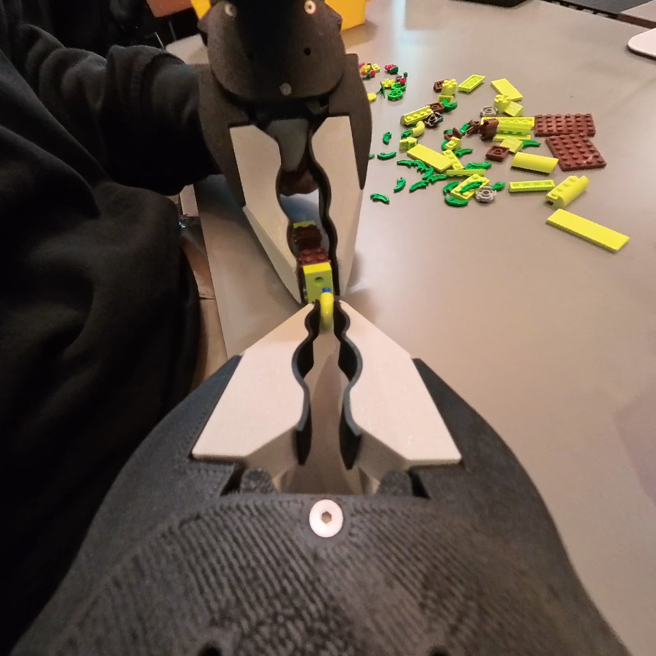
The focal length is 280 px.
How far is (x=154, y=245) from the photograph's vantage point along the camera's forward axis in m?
0.196

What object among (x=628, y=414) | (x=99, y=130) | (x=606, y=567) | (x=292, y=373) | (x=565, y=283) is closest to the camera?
(x=292, y=373)

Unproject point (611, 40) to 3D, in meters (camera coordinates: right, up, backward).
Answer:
(0.344, 0.349, -0.335)

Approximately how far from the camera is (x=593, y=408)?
0.482 feet

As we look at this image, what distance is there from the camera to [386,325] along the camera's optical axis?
19.0 cm

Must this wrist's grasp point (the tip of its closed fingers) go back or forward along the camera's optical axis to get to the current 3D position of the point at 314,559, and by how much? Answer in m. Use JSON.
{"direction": "back", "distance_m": 0.108}

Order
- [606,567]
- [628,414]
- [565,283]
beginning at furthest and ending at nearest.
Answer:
[565,283] > [628,414] > [606,567]

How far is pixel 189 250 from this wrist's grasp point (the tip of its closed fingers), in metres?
0.191

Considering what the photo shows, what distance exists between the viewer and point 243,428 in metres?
0.070

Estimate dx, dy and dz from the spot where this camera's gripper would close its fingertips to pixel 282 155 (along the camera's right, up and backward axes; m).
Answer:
(-0.026, 0.083, -0.003)

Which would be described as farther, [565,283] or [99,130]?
[99,130]

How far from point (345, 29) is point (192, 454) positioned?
0.697 meters

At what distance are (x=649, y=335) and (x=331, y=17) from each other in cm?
25.2

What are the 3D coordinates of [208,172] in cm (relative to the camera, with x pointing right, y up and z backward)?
(-12.1, 15.7, -27.8)

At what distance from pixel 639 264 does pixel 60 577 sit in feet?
1.371

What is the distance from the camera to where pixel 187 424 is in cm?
7.1

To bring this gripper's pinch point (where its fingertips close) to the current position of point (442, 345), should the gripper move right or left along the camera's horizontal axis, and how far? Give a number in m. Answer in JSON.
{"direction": "right", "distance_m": 0.073}

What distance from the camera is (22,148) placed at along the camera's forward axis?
0.539 ft

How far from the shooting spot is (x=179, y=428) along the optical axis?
7.0 cm

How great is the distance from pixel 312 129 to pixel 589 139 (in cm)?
26.8

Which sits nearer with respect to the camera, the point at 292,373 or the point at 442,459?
the point at 442,459

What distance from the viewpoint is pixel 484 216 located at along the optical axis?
22.5 centimetres

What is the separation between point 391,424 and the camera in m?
0.072

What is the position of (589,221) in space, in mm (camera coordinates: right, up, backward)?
(198, 81, -208)

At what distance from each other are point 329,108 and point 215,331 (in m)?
0.172

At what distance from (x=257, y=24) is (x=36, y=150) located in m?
0.157
